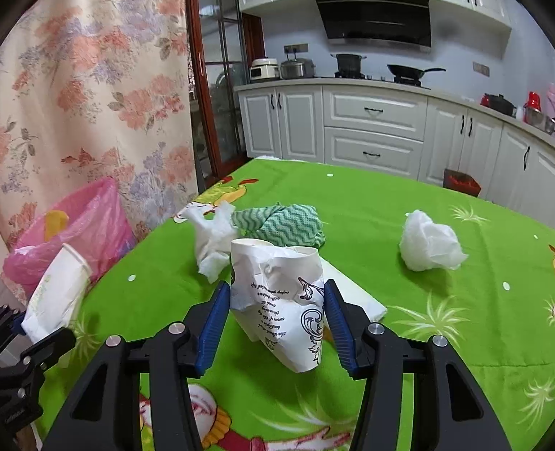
The z-distance from the camera to pixel [146, 178] is 51.7 centimetres.
Behind pixel [410, 290], at a greater camera distance, sits pixel [409, 200], by 11.2 centimetres.
From where the picture was taken, pixel [182, 131] is about 58.1 centimetres away.
A string stretched from pixel [409, 200] to pixel [182, 131] would measure 61.2 centimetres.
The straight-line distance between pixel [339, 367] and pixel [334, 220] is 16.8 centimetres.
